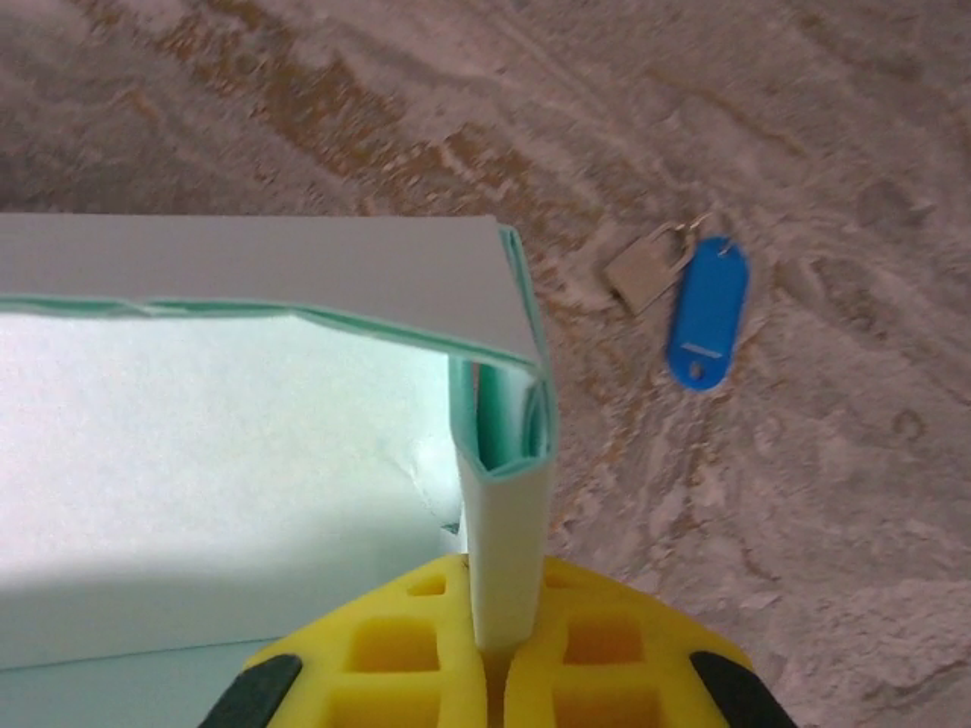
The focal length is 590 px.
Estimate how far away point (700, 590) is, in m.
0.181
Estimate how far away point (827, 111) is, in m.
0.207
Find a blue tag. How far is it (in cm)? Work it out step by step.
Pixel: (706, 326)
Edges: (693, 389), (725, 238)
Apparent size = sqrt((725 - 693)**2 + (389 - 238)**2) = 154 px
Physical size ~ 4.9 cm
Depth = focal length * physical size / apparent size = 590 * 4.9 / 154 = 18.8 cm
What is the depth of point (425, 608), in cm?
7.4
